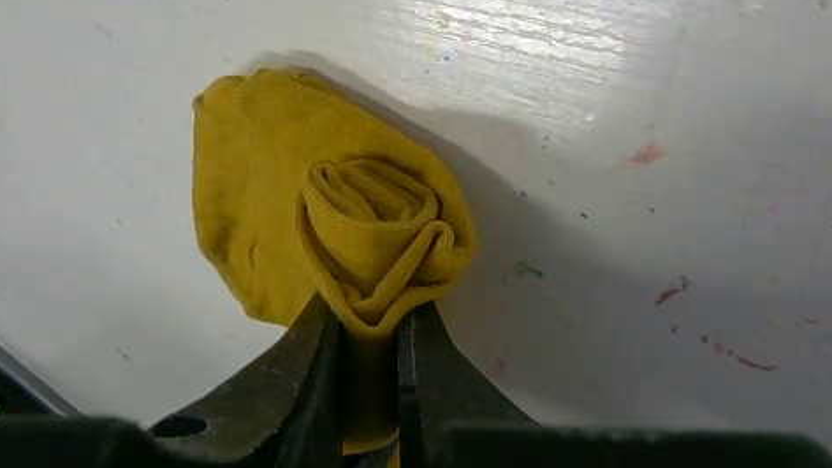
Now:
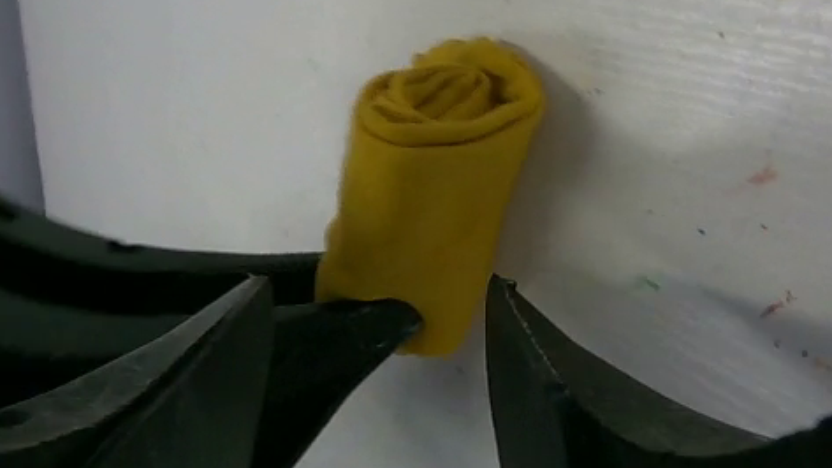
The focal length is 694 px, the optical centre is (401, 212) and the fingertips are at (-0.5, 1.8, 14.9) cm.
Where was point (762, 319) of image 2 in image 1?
[657, 305]
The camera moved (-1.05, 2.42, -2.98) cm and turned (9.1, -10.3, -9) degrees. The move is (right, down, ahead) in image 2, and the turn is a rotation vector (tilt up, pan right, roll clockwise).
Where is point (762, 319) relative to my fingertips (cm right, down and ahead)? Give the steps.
Same point in image 1: (657, 305)
Lens distortion: small
With the camera's turn undone = (657, 305) rotated by (-9.1, 10.3, 9) degrees = (795, 490)
Shift in y = 490 − 319 = 171 px
Pixels from centre = 490 − 212 = 278 px
Depth = (focal length × move down − pixels from centre × move ahead) / shift = (694 × 2.42 − 278 × (-2.98)) / 171 = (1679.48 − (-828.44)) / 171 = 2507.92 / 171 = 14.7 cm
Right of the camera = (x − centre x) × depth / focal length = (762 − 401) × 14.7 / 694 = 7.6 cm
Down from the camera = (y − centre y) × depth / focal length = (319 − 212) × 14.7 / 694 = 2.3 cm
Offset = (right, down, depth) − fingertips = (7.6, 2.3, 14.7) − (-0.5, 1.8, 14.9) = (8.1, 0.5, -0.2) cm
Between the fingers? no
